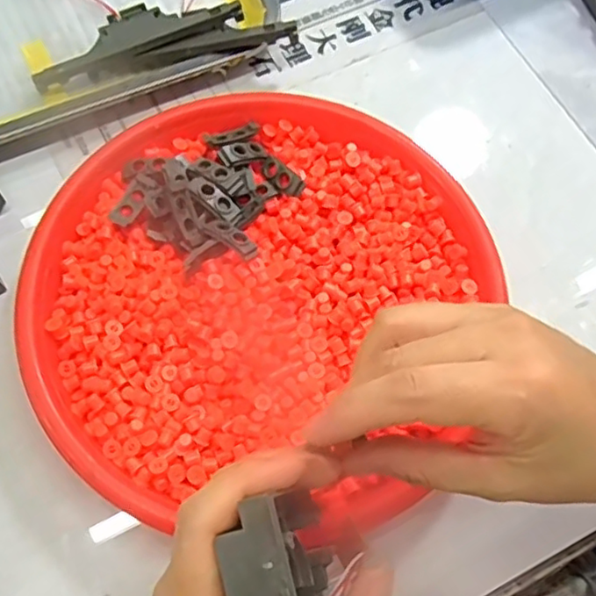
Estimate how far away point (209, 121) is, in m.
0.33
